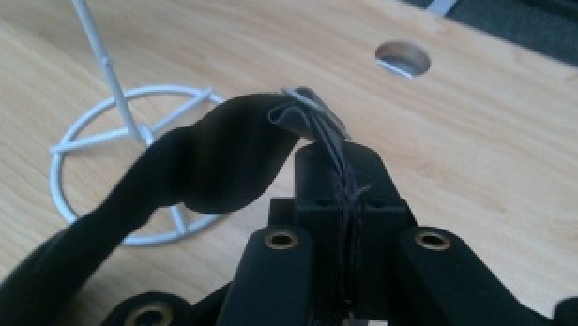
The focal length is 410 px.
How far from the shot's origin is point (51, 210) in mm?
257

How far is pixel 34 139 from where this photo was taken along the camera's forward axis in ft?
0.95

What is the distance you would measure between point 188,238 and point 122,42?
0.680 feet

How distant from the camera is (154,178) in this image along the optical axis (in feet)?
0.50

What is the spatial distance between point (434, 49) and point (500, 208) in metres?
0.17

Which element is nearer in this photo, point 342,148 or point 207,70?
point 342,148

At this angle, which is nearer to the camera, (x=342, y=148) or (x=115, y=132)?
(x=342, y=148)

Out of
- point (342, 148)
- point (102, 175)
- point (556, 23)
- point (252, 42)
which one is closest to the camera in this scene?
point (342, 148)

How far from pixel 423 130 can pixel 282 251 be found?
0.27 m

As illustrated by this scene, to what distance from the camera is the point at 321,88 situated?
334mm

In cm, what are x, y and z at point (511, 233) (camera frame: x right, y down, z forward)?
(14.5, 4.6, 26.3)

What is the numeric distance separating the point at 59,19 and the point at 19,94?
0.10m

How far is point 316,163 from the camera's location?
0.10m

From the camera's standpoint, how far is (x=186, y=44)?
36.1 cm

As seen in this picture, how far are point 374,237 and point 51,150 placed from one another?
267mm

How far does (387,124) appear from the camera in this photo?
12.40 inches

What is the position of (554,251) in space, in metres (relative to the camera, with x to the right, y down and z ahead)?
(0.169, 0.057, 0.257)

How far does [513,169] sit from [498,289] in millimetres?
270

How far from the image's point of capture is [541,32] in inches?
56.00

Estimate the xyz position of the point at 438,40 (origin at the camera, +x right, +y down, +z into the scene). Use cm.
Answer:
(14.1, -11.6, 38.3)

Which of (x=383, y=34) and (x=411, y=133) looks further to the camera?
(x=383, y=34)

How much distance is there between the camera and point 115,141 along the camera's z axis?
0.957 feet

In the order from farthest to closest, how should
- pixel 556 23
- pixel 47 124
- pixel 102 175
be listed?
pixel 556 23 > pixel 47 124 > pixel 102 175
